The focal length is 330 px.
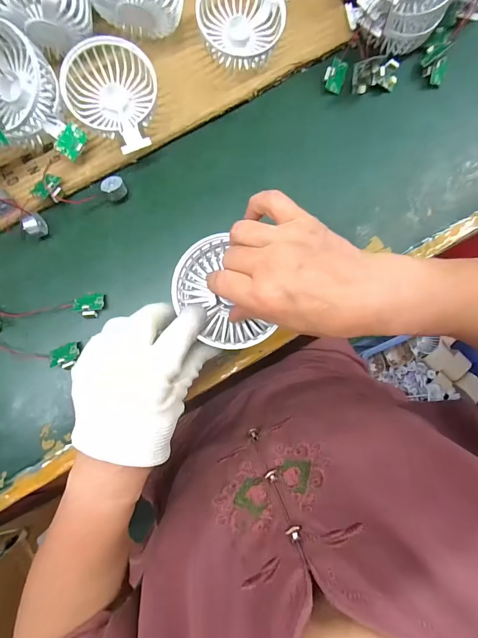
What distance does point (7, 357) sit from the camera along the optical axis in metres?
0.335

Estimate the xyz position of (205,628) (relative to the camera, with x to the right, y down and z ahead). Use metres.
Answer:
(-0.019, 0.173, 0.183)

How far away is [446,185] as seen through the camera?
1.223 feet

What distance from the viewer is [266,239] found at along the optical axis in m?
0.204

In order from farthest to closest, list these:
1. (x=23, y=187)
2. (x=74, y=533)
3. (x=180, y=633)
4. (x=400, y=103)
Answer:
(x=400, y=103)
(x=23, y=187)
(x=74, y=533)
(x=180, y=633)

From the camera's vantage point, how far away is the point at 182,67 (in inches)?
14.04

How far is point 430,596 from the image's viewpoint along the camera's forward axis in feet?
0.510

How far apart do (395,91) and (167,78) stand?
0.262 metres

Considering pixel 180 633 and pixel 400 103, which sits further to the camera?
pixel 400 103

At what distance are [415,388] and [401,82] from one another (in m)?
0.923

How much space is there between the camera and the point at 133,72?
344 millimetres

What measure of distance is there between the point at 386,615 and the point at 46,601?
0.238m

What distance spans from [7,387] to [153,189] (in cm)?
25.9

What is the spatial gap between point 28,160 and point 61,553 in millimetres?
363

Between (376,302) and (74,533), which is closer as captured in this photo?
(376,302)

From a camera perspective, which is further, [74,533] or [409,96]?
[409,96]

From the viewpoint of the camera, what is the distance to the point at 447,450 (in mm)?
204

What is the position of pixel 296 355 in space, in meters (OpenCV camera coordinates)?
(0.081, 0.052, 0.462)

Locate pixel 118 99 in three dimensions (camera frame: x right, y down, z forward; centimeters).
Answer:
(-12.6, -22.9, 34.2)

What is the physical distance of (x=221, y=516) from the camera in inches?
9.37

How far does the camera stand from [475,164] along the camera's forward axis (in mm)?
378

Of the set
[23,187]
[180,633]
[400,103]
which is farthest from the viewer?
[400,103]

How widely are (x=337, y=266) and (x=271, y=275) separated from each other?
39 mm
